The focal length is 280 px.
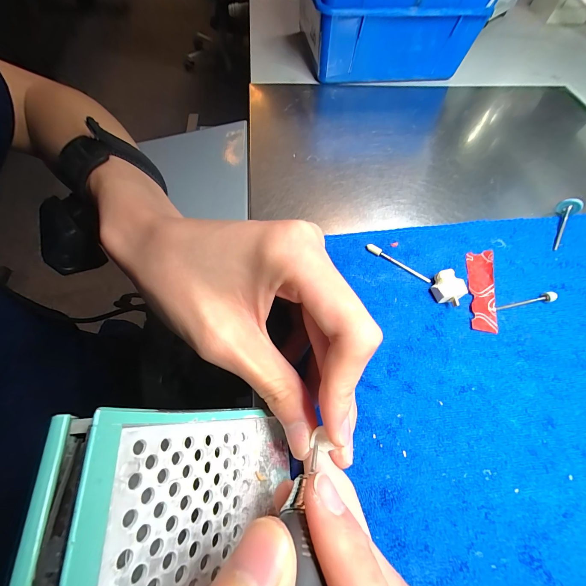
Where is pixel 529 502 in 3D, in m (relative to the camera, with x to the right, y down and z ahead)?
(0.114, 0.101, 0.134)

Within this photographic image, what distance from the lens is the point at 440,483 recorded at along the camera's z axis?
137mm

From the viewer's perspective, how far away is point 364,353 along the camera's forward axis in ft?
0.33

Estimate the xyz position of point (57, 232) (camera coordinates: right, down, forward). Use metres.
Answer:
(-0.162, -0.041, 0.190)

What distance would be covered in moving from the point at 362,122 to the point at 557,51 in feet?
1.18

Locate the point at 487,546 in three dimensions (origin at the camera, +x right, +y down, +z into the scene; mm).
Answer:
(88, 115, 126)

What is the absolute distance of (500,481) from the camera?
0.14 m

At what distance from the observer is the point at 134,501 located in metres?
0.09

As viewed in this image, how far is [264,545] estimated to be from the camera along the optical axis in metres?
0.07

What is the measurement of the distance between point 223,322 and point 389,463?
11.0cm

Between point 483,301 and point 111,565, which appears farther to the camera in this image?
point 483,301

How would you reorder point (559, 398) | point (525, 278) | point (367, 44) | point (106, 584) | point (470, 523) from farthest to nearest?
point (367, 44)
point (525, 278)
point (559, 398)
point (470, 523)
point (106, 584)

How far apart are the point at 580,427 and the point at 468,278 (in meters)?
0.10

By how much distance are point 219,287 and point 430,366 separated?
0.13m

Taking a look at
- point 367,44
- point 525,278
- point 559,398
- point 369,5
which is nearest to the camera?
point 559,398

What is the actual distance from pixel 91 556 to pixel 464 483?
0.15 metres

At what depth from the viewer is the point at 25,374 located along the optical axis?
284 mm

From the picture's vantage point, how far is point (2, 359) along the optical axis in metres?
0.27

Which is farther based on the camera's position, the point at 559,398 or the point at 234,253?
the point at 559,398

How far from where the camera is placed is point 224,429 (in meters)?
0.13

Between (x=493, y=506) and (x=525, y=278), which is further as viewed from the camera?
(x=525, y=278)

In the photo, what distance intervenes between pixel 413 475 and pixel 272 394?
0.278 ft

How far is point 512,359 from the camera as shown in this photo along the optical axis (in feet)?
0.54
